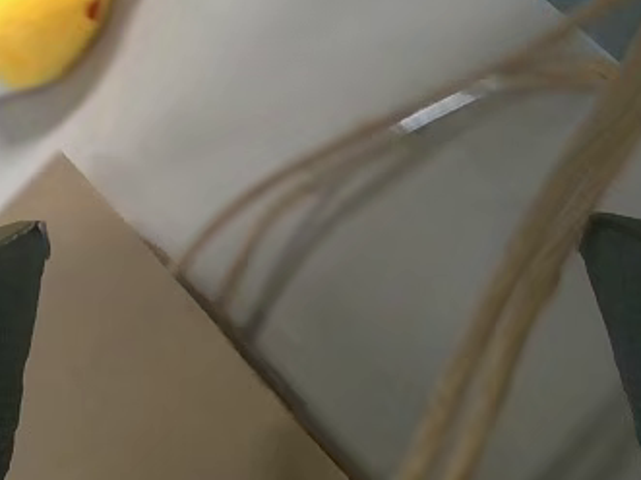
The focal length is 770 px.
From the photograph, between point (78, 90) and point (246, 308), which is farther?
point (78, 90)

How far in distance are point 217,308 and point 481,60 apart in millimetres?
82

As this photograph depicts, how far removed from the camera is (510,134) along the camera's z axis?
148mm

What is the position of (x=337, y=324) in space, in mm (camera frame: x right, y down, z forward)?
(3, 17, 161)

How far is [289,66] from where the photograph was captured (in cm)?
19.5

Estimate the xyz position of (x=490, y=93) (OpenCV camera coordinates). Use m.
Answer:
(0.033, -0.029, 0.154)

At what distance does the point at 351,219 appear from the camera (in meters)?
0.17

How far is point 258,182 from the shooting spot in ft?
0.61

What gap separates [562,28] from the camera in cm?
14.3

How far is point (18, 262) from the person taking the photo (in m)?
0.09

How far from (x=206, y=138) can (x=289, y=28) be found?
0.122 ft

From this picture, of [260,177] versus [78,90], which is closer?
[260,177]

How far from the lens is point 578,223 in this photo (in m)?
0.13

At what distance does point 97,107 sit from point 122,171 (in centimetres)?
3.5

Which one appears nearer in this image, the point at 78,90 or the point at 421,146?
the point at 421,146

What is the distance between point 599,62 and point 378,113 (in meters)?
0.05

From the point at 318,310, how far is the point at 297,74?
0.207 ft

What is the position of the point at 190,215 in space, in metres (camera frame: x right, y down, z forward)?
(-0.034, -0.007, 0.202)

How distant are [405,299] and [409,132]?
37mm

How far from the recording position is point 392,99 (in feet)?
0.56

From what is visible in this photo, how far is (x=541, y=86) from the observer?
0.15 meters
